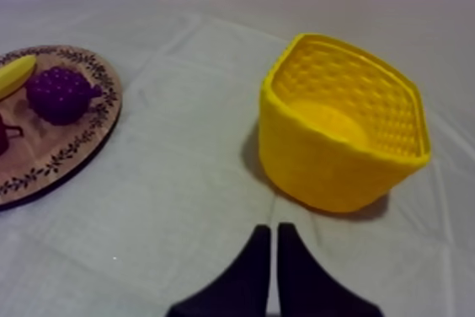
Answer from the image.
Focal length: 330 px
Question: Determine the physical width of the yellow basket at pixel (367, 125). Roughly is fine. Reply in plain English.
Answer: Measured across, the yellow basket at pixel (367, 125) comes to 0.16 m.

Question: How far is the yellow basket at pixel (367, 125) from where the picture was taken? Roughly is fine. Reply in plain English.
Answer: The camera sees the yellow basket at pixel (367, 125) at a depth of 0.46 m.

